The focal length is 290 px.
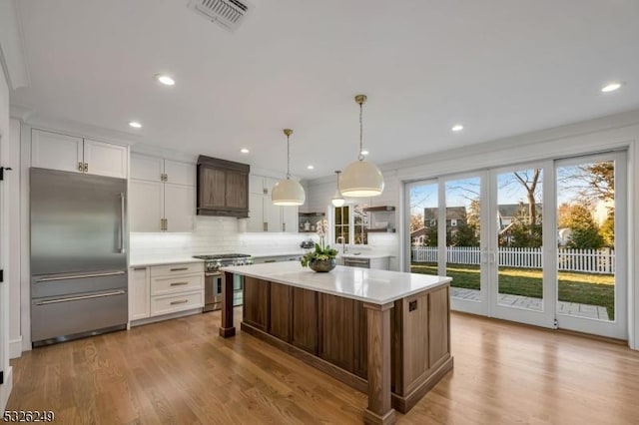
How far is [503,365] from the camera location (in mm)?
2916

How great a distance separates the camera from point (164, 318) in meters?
4.49

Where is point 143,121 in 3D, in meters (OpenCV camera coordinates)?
(-2.14, -1.11, 3.55)

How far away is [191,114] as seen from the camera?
3.32 meters

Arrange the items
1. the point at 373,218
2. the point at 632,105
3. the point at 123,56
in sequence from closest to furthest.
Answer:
the point at 123,56
the point at 632,105
the point at 373,218

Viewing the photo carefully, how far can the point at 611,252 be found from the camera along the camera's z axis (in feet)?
11.9

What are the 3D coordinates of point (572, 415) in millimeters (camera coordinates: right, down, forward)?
(1853, 1487, 2137)

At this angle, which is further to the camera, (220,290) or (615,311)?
(220,290)

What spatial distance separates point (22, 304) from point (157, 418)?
8.19ft

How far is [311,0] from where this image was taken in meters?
1.67

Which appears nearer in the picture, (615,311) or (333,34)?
(333,34)

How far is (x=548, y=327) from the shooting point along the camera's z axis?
3957 mm

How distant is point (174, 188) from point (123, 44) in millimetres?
3120

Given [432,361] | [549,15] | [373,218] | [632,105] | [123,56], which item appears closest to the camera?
[549,15]

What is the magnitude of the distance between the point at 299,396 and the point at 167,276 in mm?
3026

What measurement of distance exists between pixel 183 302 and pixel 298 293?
246cm

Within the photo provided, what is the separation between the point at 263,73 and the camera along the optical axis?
8.00 ft

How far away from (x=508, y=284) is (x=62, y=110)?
621 centimetres

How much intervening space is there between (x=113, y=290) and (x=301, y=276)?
2.72 m

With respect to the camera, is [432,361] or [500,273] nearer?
[432,361]

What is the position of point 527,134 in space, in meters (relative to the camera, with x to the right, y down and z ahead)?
(2.88, -1.08, 4.04)

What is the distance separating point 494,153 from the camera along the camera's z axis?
439 cm

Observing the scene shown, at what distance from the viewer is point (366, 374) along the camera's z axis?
2502 mm
